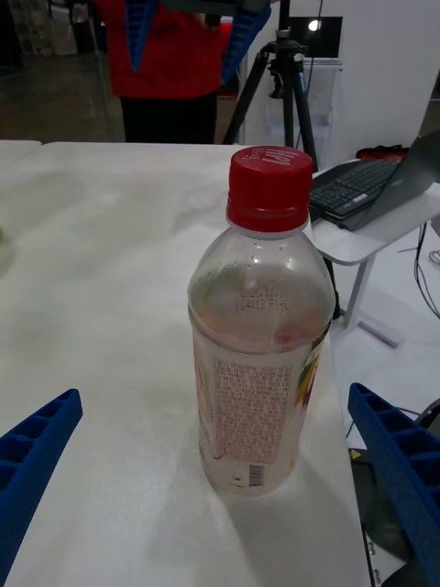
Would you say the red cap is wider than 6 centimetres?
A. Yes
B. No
B
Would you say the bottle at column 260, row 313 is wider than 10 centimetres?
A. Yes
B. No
B
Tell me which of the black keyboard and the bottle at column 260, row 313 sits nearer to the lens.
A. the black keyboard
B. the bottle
B
